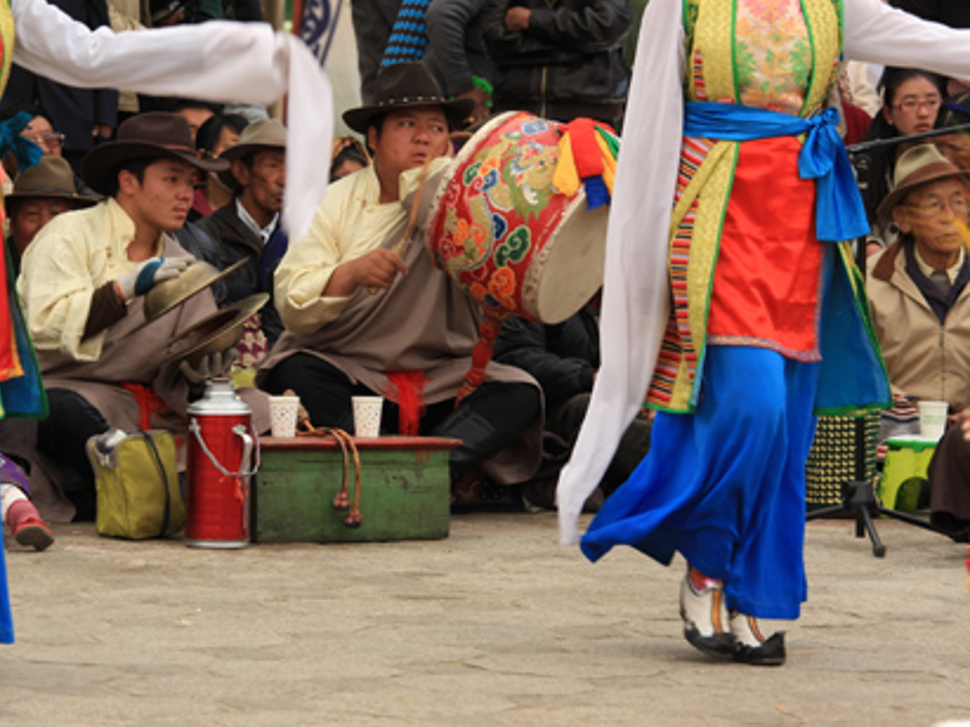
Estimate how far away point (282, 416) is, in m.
14.294
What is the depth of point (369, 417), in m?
14.558
